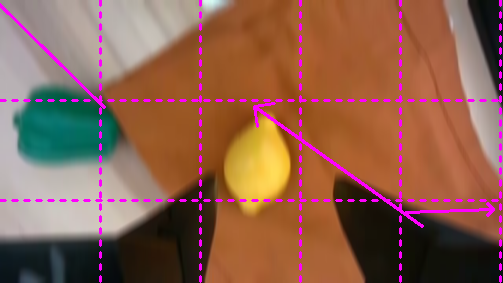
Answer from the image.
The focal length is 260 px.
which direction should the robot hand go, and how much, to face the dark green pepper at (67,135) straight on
Left by 12.1 cm and up by 0.7 cm
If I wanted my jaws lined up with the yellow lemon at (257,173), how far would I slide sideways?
Left by 0.6 cm
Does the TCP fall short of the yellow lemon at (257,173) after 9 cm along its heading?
No
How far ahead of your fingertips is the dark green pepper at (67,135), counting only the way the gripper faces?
4.9 cm
